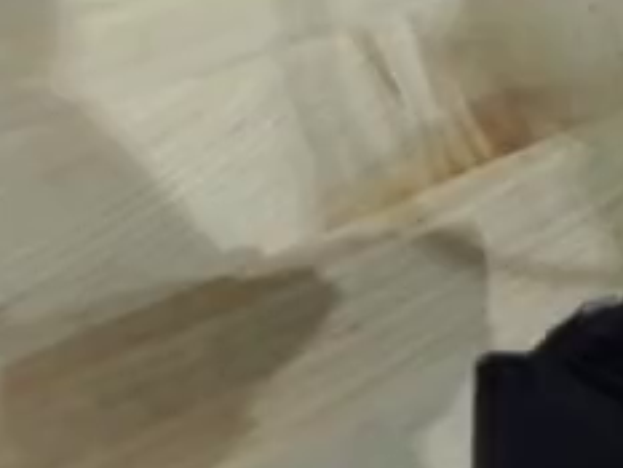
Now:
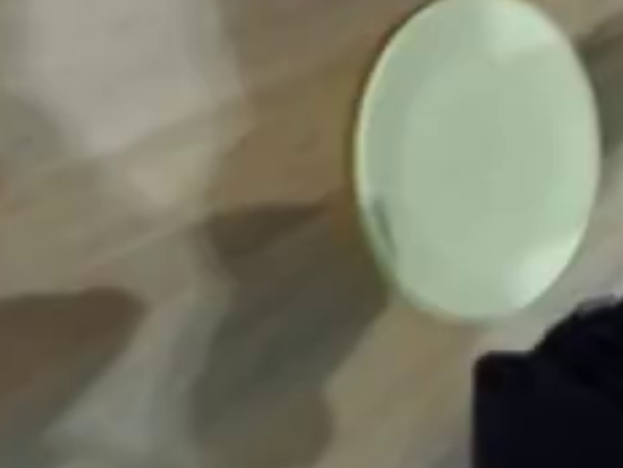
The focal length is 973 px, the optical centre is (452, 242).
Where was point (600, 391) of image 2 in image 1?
on the gripper
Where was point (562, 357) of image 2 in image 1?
on the gripper
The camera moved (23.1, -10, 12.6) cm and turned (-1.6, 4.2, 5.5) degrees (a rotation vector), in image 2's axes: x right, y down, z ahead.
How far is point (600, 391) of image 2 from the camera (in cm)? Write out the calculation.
In image 1: it moves with the camera, so can't triangulate
Depth by eye ≈ 16.0 cm
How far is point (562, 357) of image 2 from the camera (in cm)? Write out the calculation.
In image 1: it moves with the camera, so can't triangulate
Depth by eye ≈ 16.7 cm
